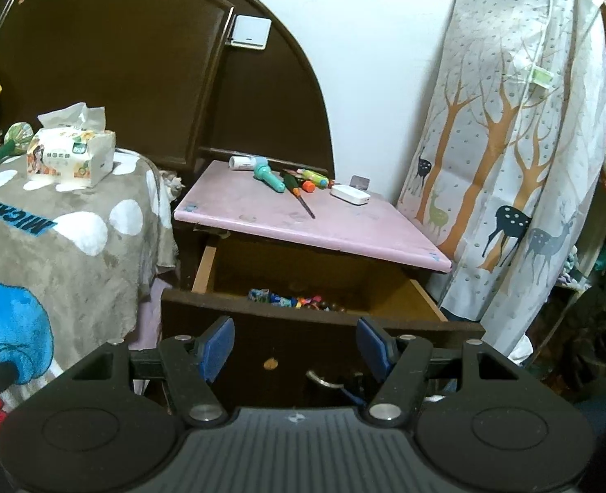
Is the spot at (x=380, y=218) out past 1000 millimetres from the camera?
Nope
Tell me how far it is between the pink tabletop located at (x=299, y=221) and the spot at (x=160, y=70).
434 millimetres
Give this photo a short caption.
Bedside drawer left open
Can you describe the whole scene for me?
A gripper with two dark arms and blue pads faces a dark wooden bedside cabinet with a pink top and an open drawer. Several small items, including a screwdriver, lie on top, and some colorful things are inside the drawer. A bed with a spotted grey cover and a pack of tissues is on the left, and a pale curtain with trees and deer hangs on the right.
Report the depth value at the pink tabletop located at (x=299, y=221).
493 millimetres
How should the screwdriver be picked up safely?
Grip it by its handle and keep the pointed metal tip facing away from people and soft things.
